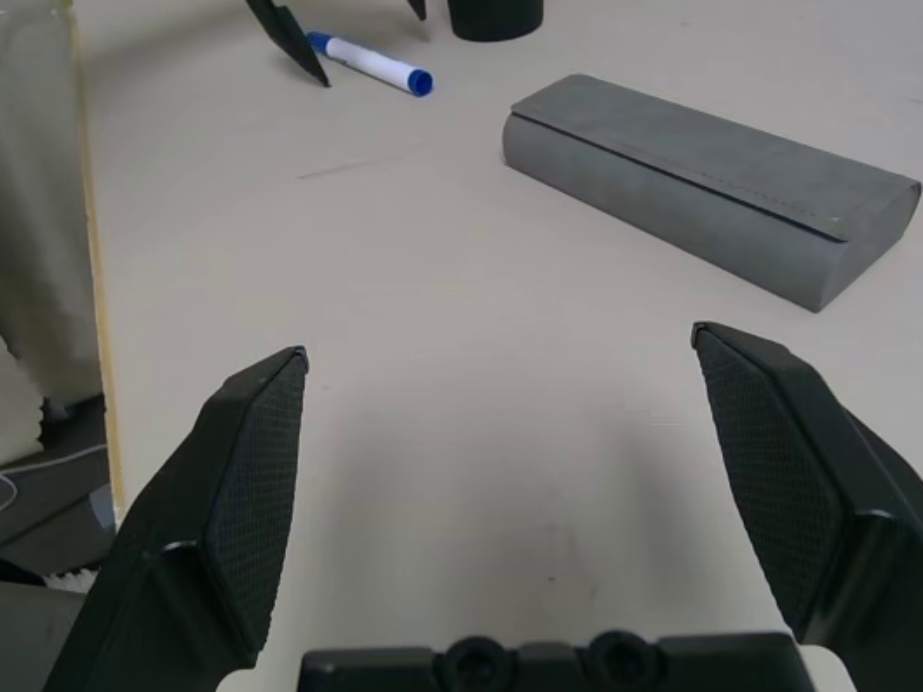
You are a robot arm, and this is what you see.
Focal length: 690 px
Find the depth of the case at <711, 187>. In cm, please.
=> Approximately 25 centimeters.
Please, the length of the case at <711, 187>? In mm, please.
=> I'd say 165 millimeters.
